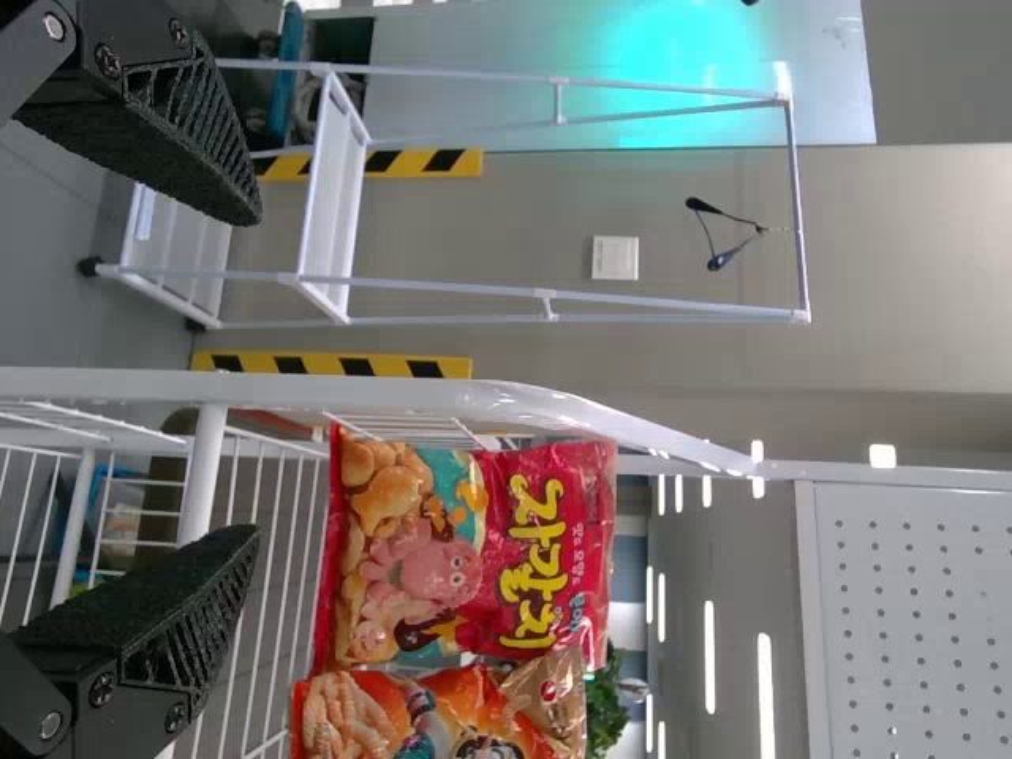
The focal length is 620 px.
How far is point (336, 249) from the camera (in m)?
1.58
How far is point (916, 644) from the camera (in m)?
0.45
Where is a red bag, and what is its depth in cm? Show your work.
Position in the image: (459, 549)
Edges: (325, 550), (609, 563)
Size in the image = sqrt((609 - 325)^2 + (563 - 550)^2) = 284 px
Physical size: about 20.8 cm
Depth = focal length * physical size / size in the image = 620 * 20.8 / 284 = 45.4 cm
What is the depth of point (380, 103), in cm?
195.7
